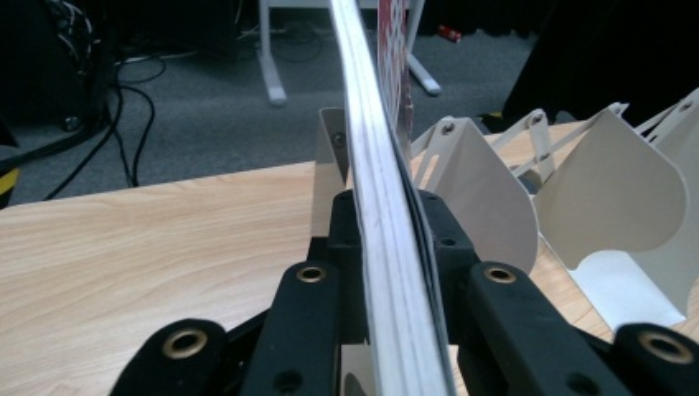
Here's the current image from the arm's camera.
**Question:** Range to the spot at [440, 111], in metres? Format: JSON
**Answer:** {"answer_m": 1.615}

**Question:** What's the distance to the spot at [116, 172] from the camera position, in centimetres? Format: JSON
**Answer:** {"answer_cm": 115.3}

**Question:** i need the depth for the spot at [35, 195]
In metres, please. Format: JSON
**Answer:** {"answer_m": 1.059}

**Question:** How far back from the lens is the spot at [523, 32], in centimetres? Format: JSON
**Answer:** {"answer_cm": 225.0}

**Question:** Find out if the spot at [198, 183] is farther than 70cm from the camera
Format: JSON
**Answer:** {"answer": false}

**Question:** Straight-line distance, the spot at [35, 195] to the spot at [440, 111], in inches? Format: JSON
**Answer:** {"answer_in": 59.4}

